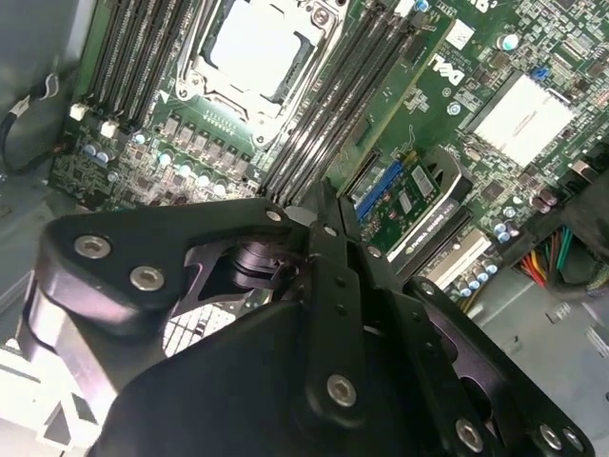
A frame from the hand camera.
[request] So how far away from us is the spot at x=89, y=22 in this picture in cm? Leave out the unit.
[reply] 22.1
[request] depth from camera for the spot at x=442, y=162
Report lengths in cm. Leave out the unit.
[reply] 20.9
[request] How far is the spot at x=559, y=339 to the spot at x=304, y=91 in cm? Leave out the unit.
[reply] 21.7
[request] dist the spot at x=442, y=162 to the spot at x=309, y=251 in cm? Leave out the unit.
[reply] 13.1
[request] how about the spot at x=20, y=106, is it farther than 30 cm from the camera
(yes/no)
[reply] no
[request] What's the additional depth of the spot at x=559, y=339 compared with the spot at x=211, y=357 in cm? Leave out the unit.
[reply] 16.0
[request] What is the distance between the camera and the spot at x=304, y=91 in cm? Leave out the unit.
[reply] 23.2
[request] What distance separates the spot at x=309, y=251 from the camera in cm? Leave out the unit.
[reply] 11.1
